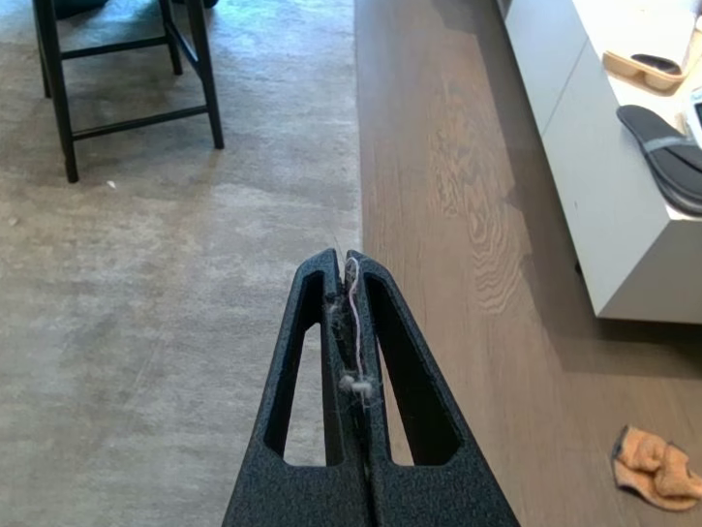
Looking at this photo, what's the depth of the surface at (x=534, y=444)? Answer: The camera is 1.30 metres from the surface at (x=534, y=444).
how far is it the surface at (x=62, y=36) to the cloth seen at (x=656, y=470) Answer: I'd say 2.01 metres.
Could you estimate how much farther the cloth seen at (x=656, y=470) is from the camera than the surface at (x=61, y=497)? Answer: by 0.18 metres
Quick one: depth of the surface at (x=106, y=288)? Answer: The depth is 1.39 metres.
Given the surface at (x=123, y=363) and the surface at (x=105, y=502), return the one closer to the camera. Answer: The surface at (x=105, y=502) is in front.
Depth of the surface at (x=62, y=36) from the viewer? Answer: The surface at (x=62, y=36) sits about 1.97 metres away.
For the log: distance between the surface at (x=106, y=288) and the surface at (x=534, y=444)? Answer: Somewhere around 0.98 metres.
